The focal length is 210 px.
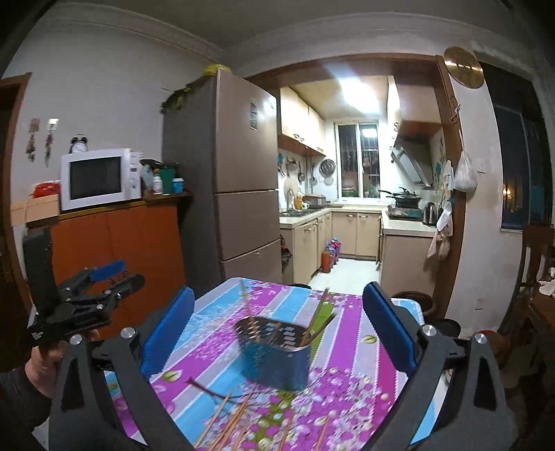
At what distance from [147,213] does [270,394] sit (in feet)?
3.099

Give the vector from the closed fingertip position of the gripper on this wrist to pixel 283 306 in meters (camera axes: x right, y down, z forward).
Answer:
(0.015, 0.220, 0.556)

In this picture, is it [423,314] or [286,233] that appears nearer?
[423,314]

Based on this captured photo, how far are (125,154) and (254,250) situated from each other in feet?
2.942

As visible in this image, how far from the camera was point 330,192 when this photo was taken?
11.639ft

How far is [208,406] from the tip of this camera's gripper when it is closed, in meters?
0.379

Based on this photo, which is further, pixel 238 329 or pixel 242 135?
pixel 242 135

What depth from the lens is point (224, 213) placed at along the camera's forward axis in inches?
41.37

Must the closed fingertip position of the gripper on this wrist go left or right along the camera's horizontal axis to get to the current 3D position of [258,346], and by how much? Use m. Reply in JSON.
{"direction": "left", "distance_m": 0.036}

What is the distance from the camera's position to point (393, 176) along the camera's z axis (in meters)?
3.009

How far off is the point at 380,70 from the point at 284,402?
195.2 cm

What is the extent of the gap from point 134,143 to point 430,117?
7.079 ft

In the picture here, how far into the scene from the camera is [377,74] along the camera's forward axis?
124.1cm

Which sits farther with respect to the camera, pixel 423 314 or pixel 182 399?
pixel 423 314

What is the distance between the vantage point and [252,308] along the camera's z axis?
67.7cm

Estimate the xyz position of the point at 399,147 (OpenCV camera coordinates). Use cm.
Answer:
(137.1, -92.6, 200.2)

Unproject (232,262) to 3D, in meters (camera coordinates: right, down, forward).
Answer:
(-0.247, 0.174, 1.119)

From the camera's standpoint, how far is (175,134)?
1159 millimetres

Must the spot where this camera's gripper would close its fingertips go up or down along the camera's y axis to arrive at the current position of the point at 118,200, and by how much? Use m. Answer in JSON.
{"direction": "up", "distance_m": 0.165}

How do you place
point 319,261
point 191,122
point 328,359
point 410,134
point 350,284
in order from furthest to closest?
point 319,261 > point 350,284 > point 410,134 > point 191,122 > point 328,359

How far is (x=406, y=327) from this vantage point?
7.3 centimetres

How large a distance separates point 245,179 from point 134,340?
114.9cm

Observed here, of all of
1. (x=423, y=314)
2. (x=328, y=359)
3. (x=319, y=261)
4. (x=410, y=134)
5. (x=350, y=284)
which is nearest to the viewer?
(x=328, y=359)

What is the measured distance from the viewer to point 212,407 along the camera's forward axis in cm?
29.3

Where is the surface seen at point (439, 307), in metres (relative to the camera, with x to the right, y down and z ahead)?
(1.260, 0.612, 1.229)

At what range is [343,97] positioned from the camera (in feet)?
7.683

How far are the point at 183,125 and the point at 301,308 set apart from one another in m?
1.192
